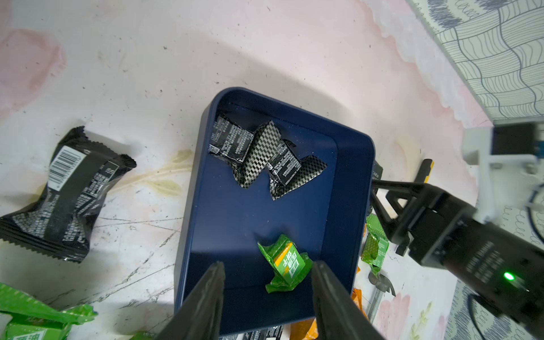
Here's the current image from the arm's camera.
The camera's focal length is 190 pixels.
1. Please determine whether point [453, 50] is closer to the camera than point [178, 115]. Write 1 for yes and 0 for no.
0
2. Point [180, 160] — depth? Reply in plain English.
Point [180, 160] has a depth from the camera of 0.182 m.
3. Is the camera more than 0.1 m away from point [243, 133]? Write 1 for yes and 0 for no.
1
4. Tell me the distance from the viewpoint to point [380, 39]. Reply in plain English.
Point [380, 39] appears at a camera distance of 0.294 m.
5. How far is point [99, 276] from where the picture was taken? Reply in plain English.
From the viewpoint of this photo, point [99, 276] is 0.161 m away.
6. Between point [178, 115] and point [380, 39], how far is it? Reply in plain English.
A straight line from point [380, 39] to point [178, 115] would be 0.315 m long.
